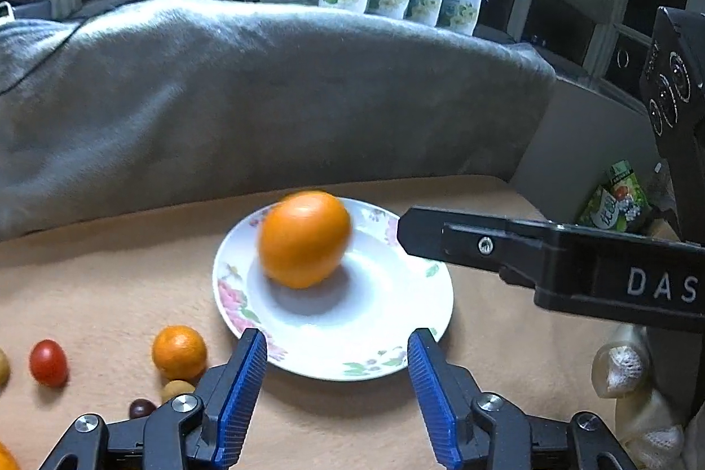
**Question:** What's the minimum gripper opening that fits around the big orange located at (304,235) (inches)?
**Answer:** 2.4

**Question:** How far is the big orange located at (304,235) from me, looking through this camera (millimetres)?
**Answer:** 230

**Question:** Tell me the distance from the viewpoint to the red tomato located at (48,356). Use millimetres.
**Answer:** 164

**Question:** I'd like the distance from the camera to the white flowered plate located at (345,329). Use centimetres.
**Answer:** 24.8

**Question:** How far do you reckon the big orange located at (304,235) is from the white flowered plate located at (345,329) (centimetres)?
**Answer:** 7.6

